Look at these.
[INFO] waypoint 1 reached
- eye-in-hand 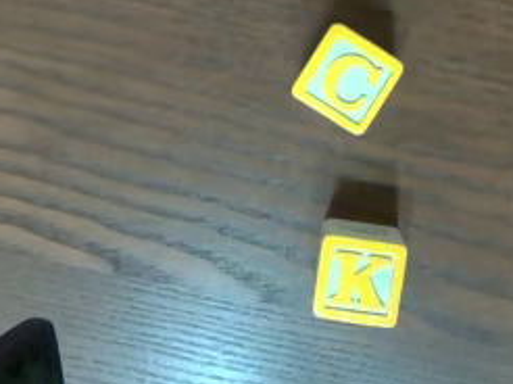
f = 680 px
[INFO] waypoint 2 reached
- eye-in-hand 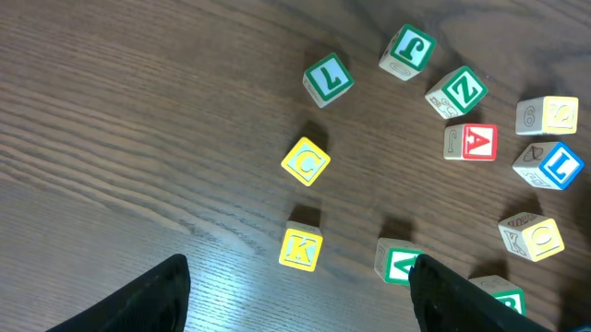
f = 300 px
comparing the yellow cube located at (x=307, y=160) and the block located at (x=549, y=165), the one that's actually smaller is the yellow cube.
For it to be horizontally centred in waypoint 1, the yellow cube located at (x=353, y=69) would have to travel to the left.
